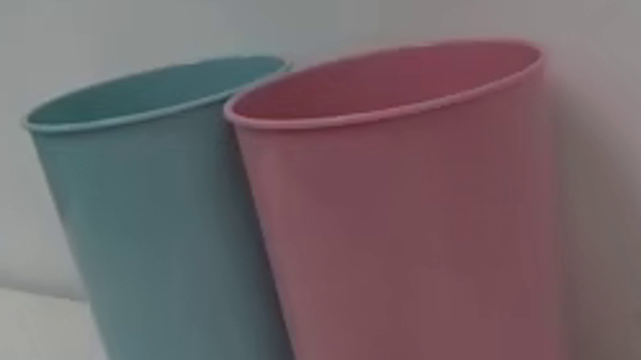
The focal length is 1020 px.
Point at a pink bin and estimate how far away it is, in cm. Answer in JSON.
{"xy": [415, 235], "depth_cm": 46.6}
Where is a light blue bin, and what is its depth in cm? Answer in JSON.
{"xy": [160, 225], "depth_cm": 56.1}
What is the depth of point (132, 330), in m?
0.602
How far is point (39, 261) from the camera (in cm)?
96.6
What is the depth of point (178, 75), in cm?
67.8
